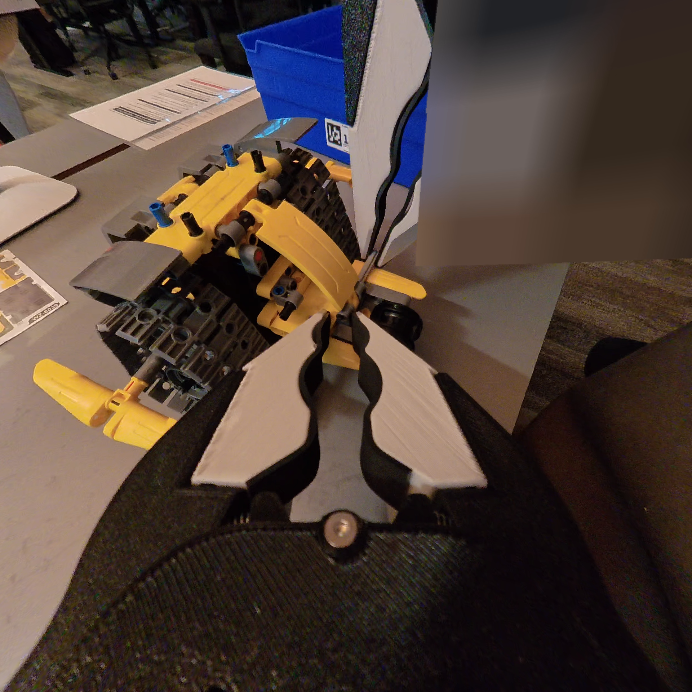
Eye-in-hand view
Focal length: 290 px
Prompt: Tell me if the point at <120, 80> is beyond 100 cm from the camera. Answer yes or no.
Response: yes

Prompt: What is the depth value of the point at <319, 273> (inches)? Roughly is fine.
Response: approx. 5 in

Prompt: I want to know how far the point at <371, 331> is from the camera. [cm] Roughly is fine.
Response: approx. 12 cm

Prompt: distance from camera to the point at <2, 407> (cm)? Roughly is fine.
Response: approx. 21 cm

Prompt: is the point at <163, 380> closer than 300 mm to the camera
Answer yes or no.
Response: yes

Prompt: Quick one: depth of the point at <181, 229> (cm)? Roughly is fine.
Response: approx. 12 cm

